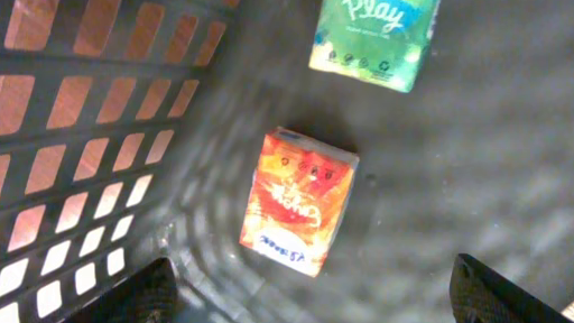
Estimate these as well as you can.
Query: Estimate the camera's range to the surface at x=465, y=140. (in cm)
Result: 18.8
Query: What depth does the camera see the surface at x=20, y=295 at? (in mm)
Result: 211
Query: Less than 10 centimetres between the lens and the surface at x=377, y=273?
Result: No.
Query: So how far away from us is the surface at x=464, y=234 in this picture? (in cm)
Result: 20.2
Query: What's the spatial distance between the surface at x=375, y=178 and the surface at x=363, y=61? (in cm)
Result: 7.3
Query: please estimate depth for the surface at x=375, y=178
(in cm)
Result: 21.2
